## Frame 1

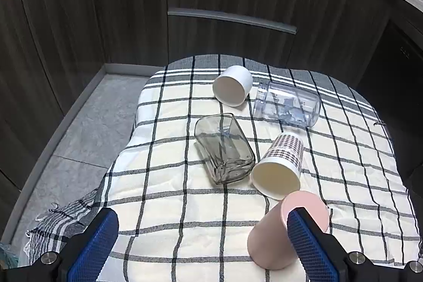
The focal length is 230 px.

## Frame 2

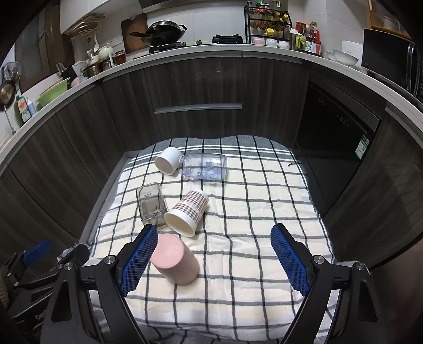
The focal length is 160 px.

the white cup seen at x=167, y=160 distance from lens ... 42.9 cm
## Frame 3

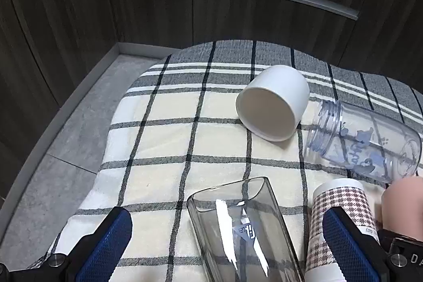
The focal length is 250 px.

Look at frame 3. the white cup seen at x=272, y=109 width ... 8.3 cm
